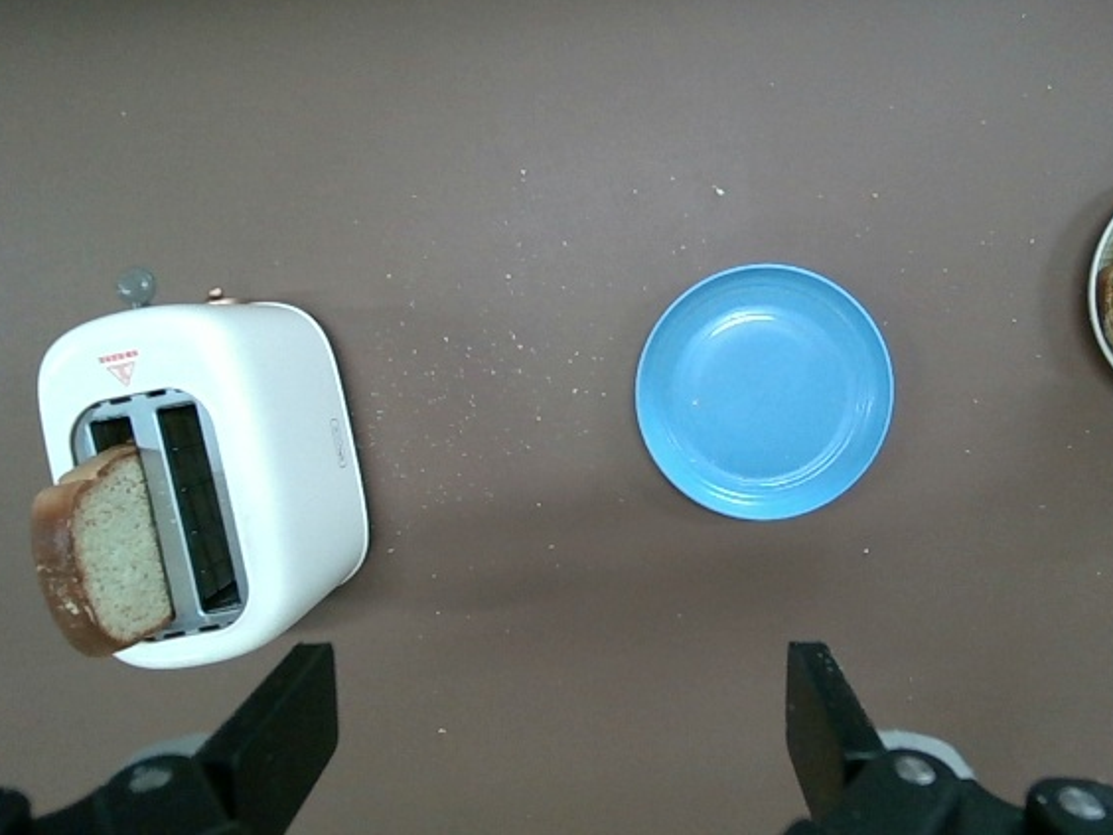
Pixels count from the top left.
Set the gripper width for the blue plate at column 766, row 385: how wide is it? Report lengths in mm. 197 millimetres
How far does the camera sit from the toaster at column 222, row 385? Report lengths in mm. 453 millimetres
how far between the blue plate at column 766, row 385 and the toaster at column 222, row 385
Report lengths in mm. 384 millimetres
